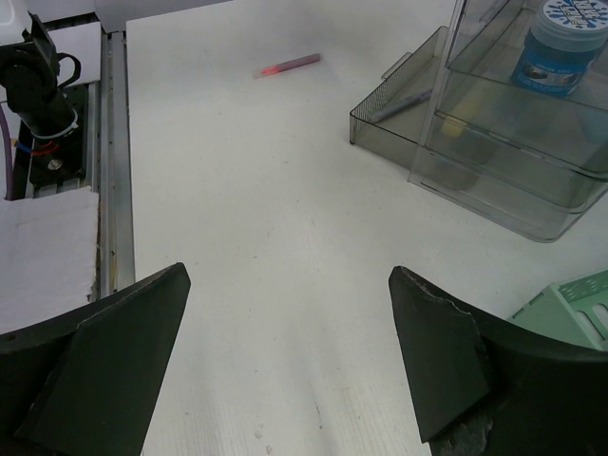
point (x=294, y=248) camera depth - 0.422 m
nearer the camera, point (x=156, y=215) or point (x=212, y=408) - point (x=212, y=408)
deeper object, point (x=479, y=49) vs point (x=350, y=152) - point (x=350, y=152)
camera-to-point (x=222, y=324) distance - 0.378 m
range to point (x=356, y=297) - 0.387 m
